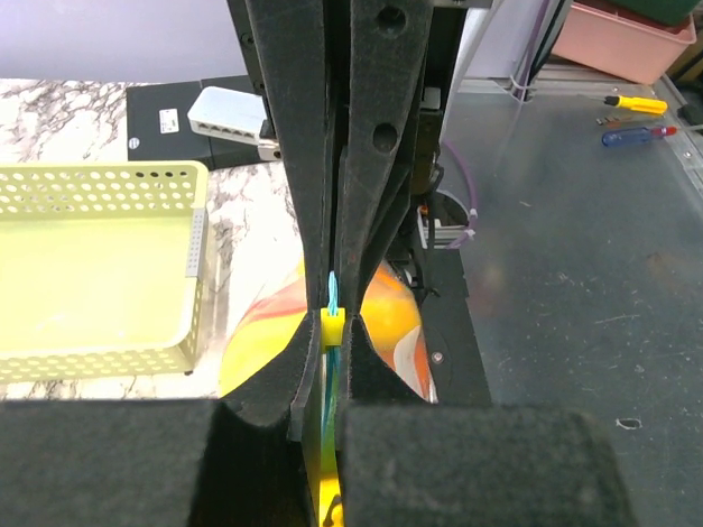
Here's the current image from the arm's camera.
Input: Of the spot at (x=55, y=52) and the spot at (x=118, y=242), which is a longer way from the camera?
A) the spot at (x=55, y=52)
B) the spot at (x=118, y=242)
Output: A
Input: whats closer to the camera the spot at (x=146, y=323) or the spot at (x=21, y=111)
A) the spot at (x=21, y=111)
B) the spot at (x=146, y=323)
Output: B
Input: For this image, determine the depth of the spot at (x=110, y=165).
A) 25.9 in
B) 37.8 in
C) 17.7 in
Output: C
Input: How much distance lies between the spot at (x=146, y=323) and the spot at (x=55, y=52), point to point?
A) 11.1 in
B) 18.4 in
Output: B
Input: Please report the distance between the lens and the spot at (x=552, y=256).
A) 21.1 in
B) 10.7 in
Output: A
